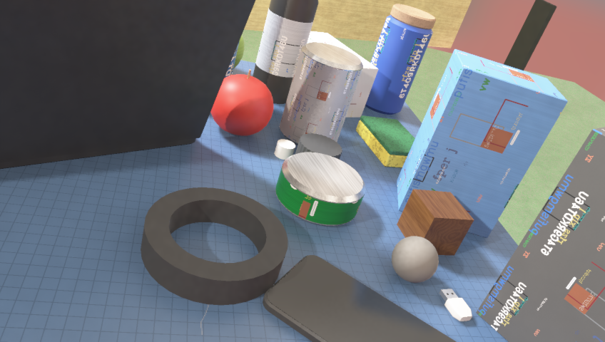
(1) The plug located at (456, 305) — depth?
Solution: About 16.4 inches
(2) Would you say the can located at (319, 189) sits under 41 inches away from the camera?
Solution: Yes
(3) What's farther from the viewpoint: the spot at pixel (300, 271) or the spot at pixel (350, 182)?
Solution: The spot at pixel (350, 182)
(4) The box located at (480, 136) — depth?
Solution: About 19.1 inches
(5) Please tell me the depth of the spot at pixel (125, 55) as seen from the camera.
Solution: About 15.8 inches
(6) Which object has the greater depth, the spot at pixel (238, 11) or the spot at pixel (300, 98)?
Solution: The spot at pixel (300, 98)
